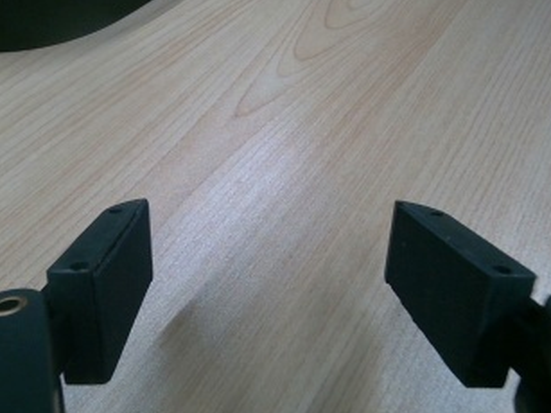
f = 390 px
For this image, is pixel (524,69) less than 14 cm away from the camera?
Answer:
no
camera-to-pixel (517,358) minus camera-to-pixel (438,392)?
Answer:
approx. -3.8 cm
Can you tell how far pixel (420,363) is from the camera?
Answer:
approx. 11.1 cm
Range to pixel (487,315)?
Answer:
approx. 7.0 cm
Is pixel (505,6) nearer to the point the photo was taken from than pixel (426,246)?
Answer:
no
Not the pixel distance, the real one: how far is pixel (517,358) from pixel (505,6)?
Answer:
approx. 20.5 cm
